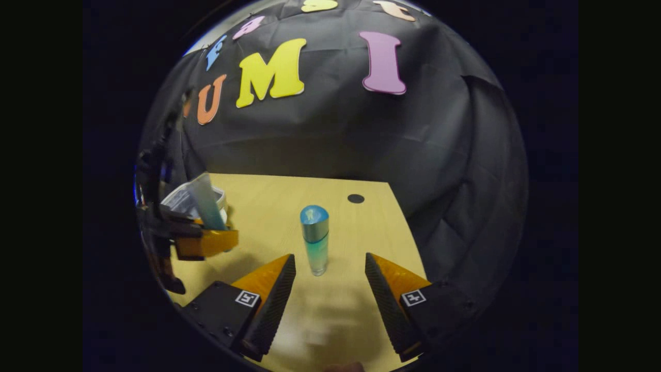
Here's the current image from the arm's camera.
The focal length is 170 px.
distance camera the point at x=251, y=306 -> Approx. 2.6 in.
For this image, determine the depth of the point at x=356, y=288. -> Approx. 10.8 in.
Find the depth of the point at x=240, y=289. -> Approx. 3.1 in.
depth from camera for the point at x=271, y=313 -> Approx. 2.9 in.
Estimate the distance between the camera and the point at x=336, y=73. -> Approx. 18.5 in.
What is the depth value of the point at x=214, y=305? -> Approx. 2.2 in.
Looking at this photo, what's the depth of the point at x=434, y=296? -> Approx. 2.6 in.
